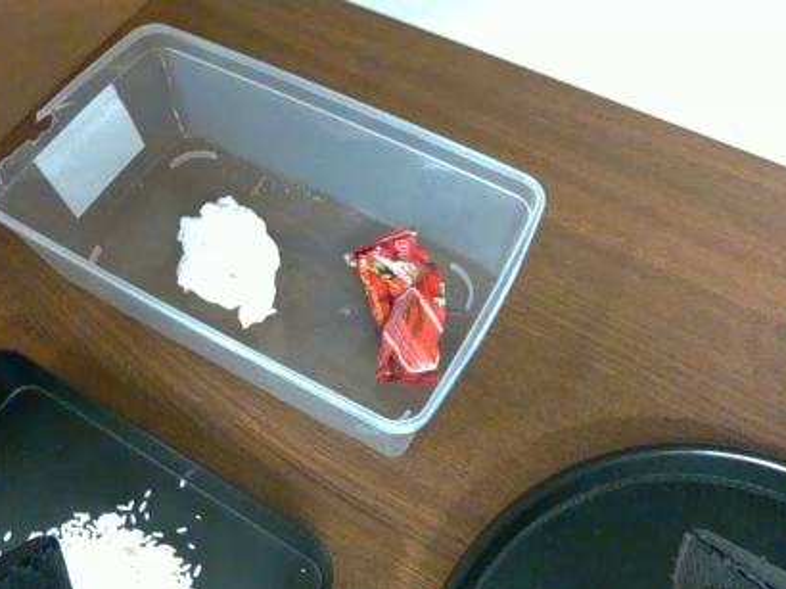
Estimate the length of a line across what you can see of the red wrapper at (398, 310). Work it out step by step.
Real size ~ 5.1 cm
Edges: (373, 317), (444, 299)
Size in the image = sqrt((444 - 373)**2 + (317 - 299)**2) = 73 px
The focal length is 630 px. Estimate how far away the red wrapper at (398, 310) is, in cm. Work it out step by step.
Distance from the camera = focal length * real size / size in the image = 630 * 5.1 / 73 = 44.0 cm
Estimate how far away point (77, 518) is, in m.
0.384
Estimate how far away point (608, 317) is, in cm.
45.3
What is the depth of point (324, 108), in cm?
42.6
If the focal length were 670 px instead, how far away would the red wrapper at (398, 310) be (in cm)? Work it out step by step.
Distance from the camera = focal length * real size / size in the image = 670 * 5.1 / 73 = 46.8 cm
